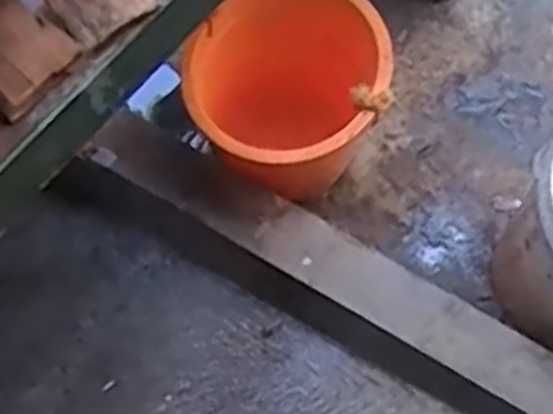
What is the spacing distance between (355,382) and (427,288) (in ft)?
0.64

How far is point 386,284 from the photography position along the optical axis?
129.2 cm

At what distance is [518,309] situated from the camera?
1.31m

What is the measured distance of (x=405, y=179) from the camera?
151.9 cm

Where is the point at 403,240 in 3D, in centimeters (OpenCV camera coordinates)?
(22.1, 5.8, 148.1)

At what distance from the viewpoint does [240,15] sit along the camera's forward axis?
4.347 feet

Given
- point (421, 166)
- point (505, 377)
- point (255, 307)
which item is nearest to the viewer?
point (505, 377)

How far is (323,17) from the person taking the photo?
1353 millimetres

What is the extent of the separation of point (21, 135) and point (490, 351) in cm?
77.6

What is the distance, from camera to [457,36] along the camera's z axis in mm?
1626

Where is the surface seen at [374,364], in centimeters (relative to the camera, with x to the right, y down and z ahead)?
(15.6, 25.1, 134.4)

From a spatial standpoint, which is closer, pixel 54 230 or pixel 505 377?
pixel 505 377

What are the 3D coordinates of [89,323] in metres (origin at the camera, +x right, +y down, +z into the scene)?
(-0.305, 0.190, 1.383)

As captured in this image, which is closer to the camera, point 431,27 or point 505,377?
point 505,377

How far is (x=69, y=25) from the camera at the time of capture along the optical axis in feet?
2.76

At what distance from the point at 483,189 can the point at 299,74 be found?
402 mm

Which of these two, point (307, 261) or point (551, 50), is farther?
point (551, 50)

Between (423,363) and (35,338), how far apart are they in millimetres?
625

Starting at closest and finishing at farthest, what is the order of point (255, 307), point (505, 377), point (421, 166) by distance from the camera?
1. point (505, 377)
2. point (255, 307)
3. point (421, 166)

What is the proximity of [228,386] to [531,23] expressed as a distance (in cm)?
90.0

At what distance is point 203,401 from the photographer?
1.34 meters

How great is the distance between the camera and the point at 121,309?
4.548 feet

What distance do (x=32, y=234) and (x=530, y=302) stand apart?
799mm
